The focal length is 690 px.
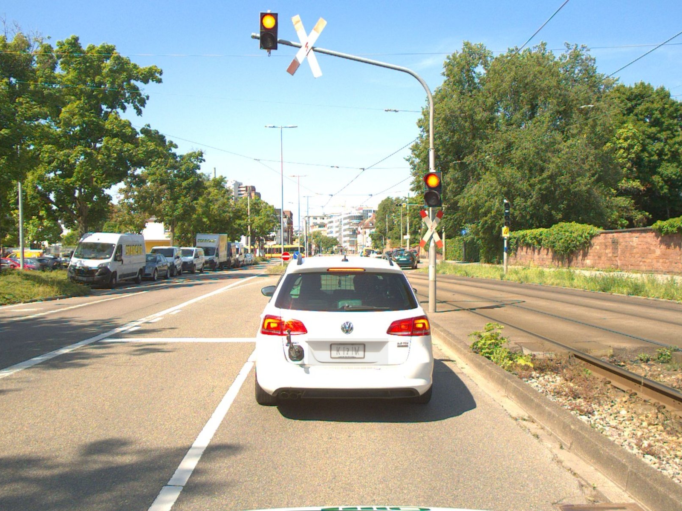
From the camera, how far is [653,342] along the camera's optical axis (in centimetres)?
1012

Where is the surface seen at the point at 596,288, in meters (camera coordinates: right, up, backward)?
(8.02, -0.98, -21.69)

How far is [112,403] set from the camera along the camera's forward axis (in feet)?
22.9

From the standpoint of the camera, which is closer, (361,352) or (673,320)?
(361,352)

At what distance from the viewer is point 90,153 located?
3207 cm

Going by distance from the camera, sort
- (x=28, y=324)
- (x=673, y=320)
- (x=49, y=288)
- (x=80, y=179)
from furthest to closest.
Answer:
(x=80, y=179)
(x=49, y=288)
(x=28, y=324)
(x=673, y=320)

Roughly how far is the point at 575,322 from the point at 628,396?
5.72 metres

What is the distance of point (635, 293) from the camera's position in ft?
63.1

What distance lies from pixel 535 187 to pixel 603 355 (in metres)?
43.4

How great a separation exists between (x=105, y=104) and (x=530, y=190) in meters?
36.7

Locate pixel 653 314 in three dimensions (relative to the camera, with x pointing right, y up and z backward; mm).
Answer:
(6495, -1166, -14335)

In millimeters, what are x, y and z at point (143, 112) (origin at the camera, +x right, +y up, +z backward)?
(-10697, 7399, -37174)

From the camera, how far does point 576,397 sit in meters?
6.77

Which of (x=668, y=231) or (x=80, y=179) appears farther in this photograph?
(x=80, y=179)

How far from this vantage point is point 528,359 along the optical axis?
893cm

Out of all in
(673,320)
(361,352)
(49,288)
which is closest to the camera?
(361,352)

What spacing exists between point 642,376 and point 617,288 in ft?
42.5

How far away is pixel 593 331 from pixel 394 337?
6705 mm

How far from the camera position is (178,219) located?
2244 inches

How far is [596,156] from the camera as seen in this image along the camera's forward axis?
56279 mm

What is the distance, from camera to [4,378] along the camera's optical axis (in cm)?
832

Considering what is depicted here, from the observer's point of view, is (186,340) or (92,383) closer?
(92,383)

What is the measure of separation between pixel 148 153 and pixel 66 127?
3988 millimetres
